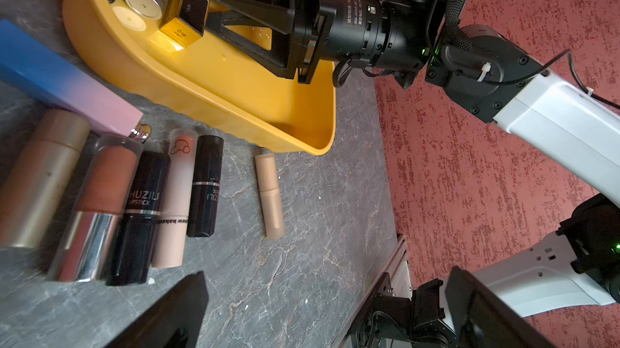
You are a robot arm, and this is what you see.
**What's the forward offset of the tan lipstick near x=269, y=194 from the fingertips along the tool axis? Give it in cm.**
About 15.1 cm.

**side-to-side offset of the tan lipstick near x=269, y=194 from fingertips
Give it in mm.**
Left 60 mm.

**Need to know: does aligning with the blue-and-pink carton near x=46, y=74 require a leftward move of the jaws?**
Yes.

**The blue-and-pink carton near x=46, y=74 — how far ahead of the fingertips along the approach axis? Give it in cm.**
About 6.8 cm.

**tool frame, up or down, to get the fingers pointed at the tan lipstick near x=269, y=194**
Down.

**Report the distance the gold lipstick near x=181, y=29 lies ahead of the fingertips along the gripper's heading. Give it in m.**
About 0.155 m.

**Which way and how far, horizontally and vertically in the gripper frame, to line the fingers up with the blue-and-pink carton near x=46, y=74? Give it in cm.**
Left 14.4 cm; up 5.8 cm.

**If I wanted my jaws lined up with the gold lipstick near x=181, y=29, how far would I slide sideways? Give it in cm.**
Left 11.5 cm.

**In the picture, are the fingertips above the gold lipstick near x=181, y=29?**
No.

